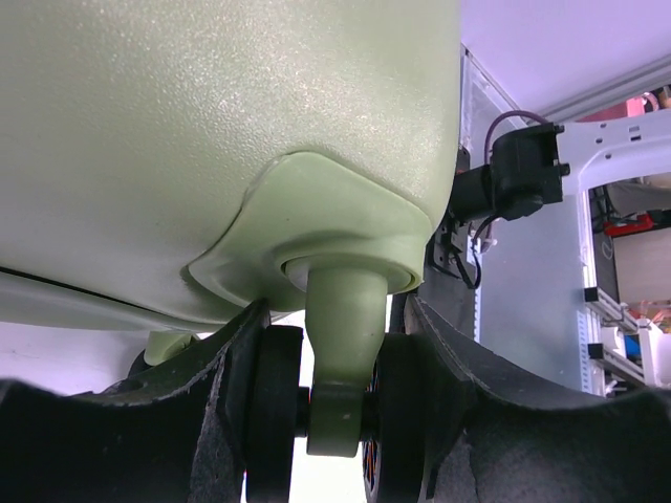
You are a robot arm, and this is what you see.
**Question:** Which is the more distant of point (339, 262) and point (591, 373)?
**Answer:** It would be point (591, 373).

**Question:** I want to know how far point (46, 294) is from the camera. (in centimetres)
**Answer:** The camera is 14.5 centimetres from point (46, 294).

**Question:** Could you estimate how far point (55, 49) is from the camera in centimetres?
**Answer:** Its depth is about 7.7 centimetres.

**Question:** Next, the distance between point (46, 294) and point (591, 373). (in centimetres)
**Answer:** Looks like 86.1 centimetres.

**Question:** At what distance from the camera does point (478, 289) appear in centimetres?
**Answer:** Depth: 55.3 centimetres.

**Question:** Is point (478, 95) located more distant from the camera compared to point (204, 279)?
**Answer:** yes

